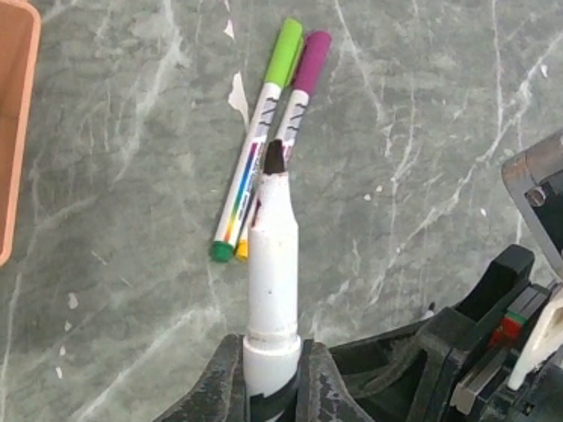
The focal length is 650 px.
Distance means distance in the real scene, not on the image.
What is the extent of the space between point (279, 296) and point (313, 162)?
0.259 m

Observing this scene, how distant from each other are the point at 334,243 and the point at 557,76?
258 millimetres

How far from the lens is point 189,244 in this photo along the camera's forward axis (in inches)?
12.35

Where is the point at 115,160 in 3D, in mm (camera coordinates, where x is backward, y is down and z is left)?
(-306, -23, 76)

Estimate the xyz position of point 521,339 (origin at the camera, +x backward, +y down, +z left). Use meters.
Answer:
(-0.198, 0.040, -0.075)

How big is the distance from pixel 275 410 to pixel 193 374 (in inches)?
7.85

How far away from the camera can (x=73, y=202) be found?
292 mm

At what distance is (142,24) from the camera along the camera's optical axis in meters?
0.331

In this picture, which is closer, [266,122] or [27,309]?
[27,309]

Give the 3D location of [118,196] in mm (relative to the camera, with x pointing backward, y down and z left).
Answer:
(-303, -6, 74)

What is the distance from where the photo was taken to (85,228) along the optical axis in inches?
11.48

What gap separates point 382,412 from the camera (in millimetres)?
208

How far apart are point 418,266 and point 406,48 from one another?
0.140 m

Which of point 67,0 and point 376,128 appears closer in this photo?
point 67,0

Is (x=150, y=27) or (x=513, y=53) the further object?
(x=513, y=53)

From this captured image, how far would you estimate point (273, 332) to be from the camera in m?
0.110

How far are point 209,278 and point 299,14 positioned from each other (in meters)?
0.165

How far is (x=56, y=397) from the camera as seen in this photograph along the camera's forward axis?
26.7 centimetres

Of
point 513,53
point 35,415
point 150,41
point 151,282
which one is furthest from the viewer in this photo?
point 513,53

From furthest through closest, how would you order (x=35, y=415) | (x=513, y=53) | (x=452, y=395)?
1. (x=513, y=53)
2. (x=35, y=415)
3. (x=452, y=395)

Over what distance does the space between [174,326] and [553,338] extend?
0.173 metres

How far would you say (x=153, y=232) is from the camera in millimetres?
307

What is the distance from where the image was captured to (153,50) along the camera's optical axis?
33.0 cm
